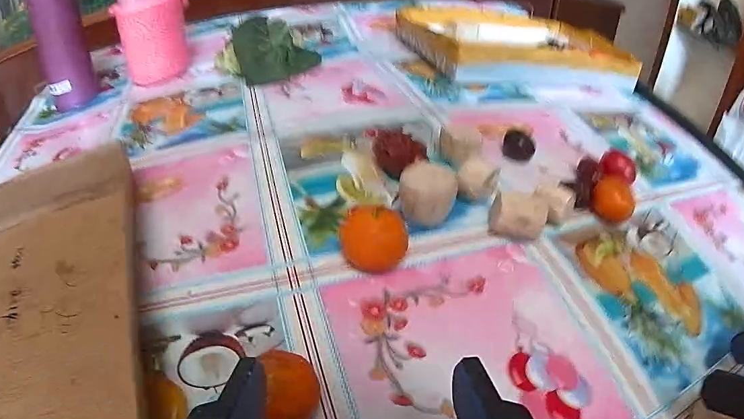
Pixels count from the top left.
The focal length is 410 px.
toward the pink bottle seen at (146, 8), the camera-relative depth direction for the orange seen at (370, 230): farther
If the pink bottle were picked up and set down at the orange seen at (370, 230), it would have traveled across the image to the right.
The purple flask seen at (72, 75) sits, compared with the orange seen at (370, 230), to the left in the photo.
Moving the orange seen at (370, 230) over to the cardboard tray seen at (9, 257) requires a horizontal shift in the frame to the left.
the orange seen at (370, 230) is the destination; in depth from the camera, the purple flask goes closer
